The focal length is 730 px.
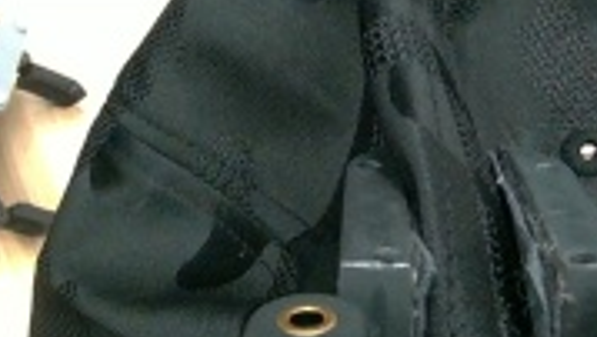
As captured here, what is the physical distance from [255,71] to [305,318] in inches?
3.28

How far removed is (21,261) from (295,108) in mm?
377

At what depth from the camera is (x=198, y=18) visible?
0.519 feet

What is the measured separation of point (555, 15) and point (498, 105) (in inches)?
1.05

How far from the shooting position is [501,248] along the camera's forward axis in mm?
100

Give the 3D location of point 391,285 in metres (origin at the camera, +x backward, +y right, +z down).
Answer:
(-0.083, 0.011, 0.013)

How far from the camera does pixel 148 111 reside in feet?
0.52

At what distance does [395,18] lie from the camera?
12.3 centimetres

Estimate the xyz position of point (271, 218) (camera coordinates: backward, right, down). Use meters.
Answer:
(-0.142, -0.005, 0.010)

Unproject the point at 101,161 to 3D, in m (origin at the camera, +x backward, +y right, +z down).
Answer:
(-0.157, -0.040, -0.001)

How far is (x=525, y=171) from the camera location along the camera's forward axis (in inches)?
4.17

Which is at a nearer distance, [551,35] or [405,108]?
[405,108]

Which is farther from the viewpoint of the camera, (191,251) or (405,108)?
(191,251)

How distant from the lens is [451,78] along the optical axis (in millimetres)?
127

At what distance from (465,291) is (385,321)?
1.5 centimetres

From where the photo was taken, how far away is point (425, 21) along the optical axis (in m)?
0.13

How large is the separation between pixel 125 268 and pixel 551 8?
0.325 feet

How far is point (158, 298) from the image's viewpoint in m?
0.14

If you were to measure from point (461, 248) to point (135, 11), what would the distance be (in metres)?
0.51

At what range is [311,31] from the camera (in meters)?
0.15
